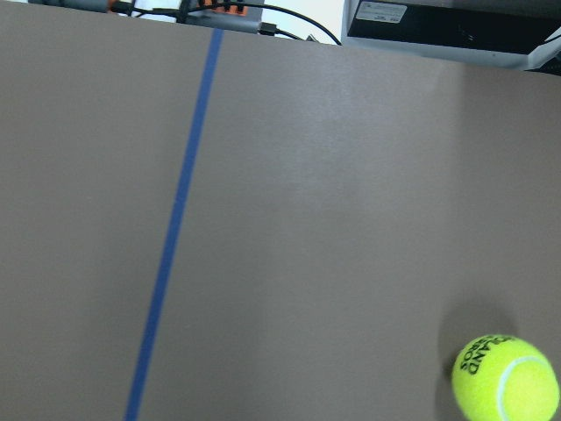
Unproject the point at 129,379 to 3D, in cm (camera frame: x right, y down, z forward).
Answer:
(-11.8, 13.3, 31.6)

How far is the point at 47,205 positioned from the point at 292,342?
9.14 inches

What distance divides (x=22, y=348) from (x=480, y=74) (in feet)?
1.499

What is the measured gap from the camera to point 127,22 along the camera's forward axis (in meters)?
0.369

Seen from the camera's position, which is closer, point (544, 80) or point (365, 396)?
point (365, 396)

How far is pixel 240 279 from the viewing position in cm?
33.3

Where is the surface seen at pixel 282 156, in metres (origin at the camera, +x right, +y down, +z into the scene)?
(0.002, -0.046, 0.353)

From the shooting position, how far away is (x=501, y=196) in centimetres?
35.3

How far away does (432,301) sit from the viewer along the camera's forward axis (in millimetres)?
335

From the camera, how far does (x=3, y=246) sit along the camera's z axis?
1.083 feet

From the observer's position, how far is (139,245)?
1.098 feet

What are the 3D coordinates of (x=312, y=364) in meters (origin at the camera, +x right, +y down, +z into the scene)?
(0.025, 0.124, 0.323)

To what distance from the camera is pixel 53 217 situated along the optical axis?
0.336 metres

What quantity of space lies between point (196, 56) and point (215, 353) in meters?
0.258

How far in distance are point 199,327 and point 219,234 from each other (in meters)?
0.076

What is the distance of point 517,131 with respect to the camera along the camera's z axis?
36.5cm

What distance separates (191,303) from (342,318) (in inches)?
4.85

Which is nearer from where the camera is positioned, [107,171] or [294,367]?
[294,367]

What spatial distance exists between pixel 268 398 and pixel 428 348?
0.134 m

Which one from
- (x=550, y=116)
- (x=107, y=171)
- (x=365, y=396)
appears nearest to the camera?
(x=365, y=396)

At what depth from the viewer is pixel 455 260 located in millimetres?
342

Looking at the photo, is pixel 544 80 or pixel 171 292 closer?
pixel 171 292

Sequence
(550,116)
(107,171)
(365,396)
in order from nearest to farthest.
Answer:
(365,396), (107,171), (550,116)
